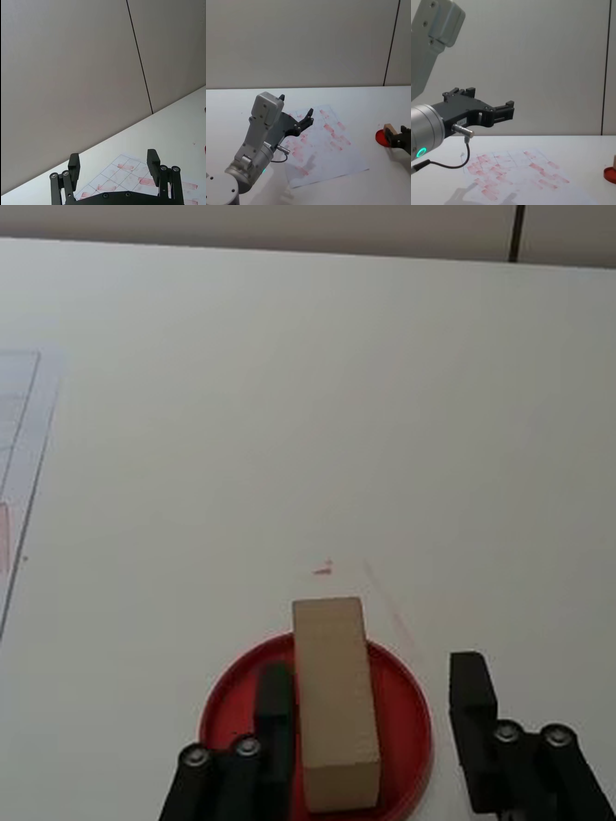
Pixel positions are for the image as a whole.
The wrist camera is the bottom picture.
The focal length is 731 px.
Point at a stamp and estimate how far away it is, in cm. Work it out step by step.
Pixel: (335, 701)
Endpoints: (330, 600), (344, 810)
Span in pixels = √((344 − 330)² + (810 − 600)²) = 210 px
Real span ≈ 5.3 cm
Depth = focal length × real span ÷ span in pixels = 731 × 5.3 ÷ 210 = 18.4 cm
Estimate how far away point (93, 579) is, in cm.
25.3
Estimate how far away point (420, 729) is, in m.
0.209
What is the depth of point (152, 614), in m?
0.245
